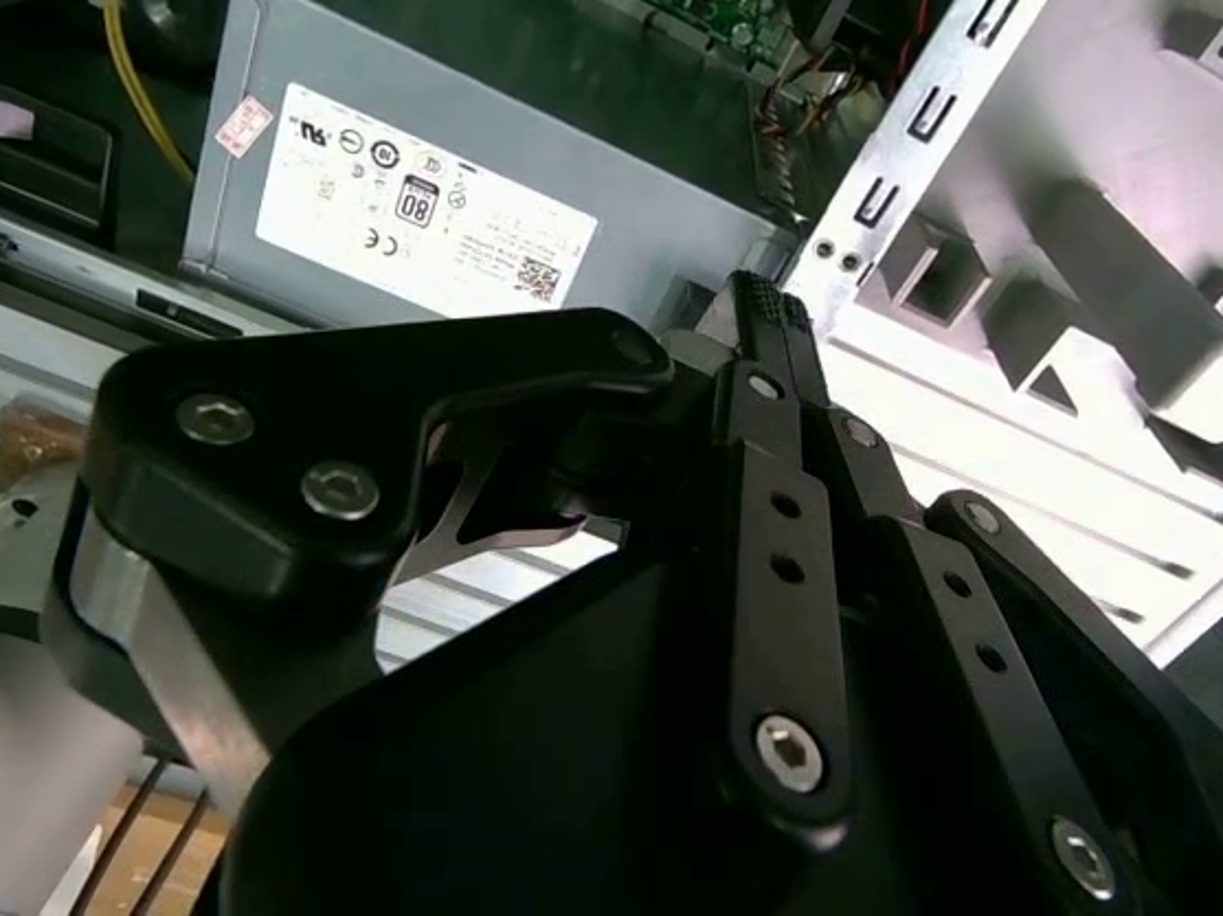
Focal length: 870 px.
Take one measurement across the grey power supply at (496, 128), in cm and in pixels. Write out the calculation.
Physical size ≈ 14.7 cm
Endpoints: (209, 125), (751, 132)
Apparent size = √((751 − 209)² + (132 − 125)²) = 542 px
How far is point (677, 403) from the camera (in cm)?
12.3
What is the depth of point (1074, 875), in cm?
6.2
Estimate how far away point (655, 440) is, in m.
0.118
